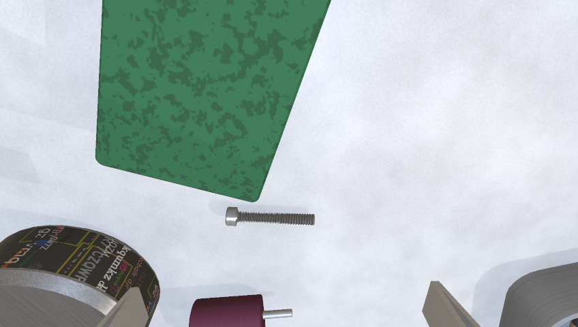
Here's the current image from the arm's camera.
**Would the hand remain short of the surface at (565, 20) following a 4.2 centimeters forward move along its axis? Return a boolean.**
True

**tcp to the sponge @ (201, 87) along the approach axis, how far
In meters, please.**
0.027 meters more.

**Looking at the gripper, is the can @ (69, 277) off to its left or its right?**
Left, no doubt.

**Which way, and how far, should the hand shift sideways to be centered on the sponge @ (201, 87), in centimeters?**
Approximately 2.6 centimeters to the left.

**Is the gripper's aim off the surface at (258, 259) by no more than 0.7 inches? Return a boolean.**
False

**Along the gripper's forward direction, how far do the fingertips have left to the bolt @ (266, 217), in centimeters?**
Roughly 5.0 centimeters ahead of the tips.

